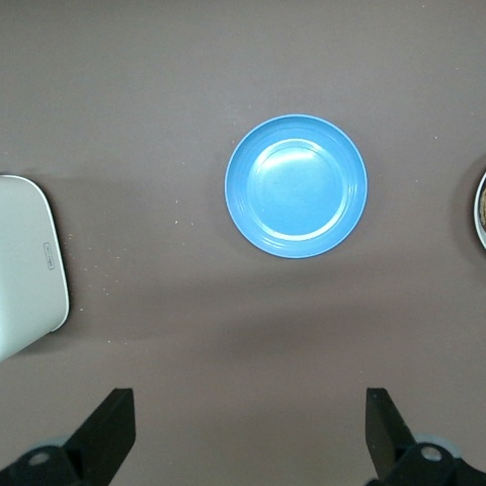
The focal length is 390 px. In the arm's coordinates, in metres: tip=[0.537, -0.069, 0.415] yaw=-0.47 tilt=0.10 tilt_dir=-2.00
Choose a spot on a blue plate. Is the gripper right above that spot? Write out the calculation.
Blue plate: pixel (297, 181)
Spot straight below the gripper: (268, 238)
Gap right in the picture ≈ 0.042 m
Gap up in the picture ≈ 0.080 m
Picture right, in the arm's axes = (cos(yaw), sin(yaw)) = (cos(-0.47), sin(-0.47)) = (0.892, -0.453)
Picture up, in the arm's axes = (-sin(yaw), cos(yaw)) = (0.453, 0.892)
Move = gap right × picture right + gap up × picture up = 0.042 × (0.892, -0.453) + 0.080 × (0.453, 0.892) = (0.074, 0.052) m
New position = tip + move = (0.537, -0.069) + (0.074, 0.052) = (0.611, -0.017) m
Length of the move = √(0.074² + 0.052²) = 0.090 m
Lined up (within 0.02 m)? 0.090 ≥ 0.02, so no
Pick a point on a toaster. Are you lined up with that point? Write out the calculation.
Toaster: pixel (8, 293)
Spot straight below the gripper: (268, 238)
Gap right in the picture ≈ -0.299 m
Gap up in the picture ≈ -0.036 m
Picture right, in the arm's axes = (cos(yaw), sin(yaw)) = (cos(-0.47), sin(-0.47)) = (0.892, -0.453)
Picture up, in the arm's axes = (-sin(yaw), cos(yaw)) = (0.453, 0.892)
Move = gap right × picture right + gap up × picture up = -0.299 × (0.892, -0.453) + (-0.036) × (0.453, 0.892) = (-0.283, 0.103) m
New position = tip + move = (0.537, -0.069) + (-0.283, 0.103) = (0.254, 0.034) m
Length of the move = √((-0.283)² + 0.103²) = 0.301 m
Lined up (within 0.02 m)? 0.301 ≥ 0.02, so no
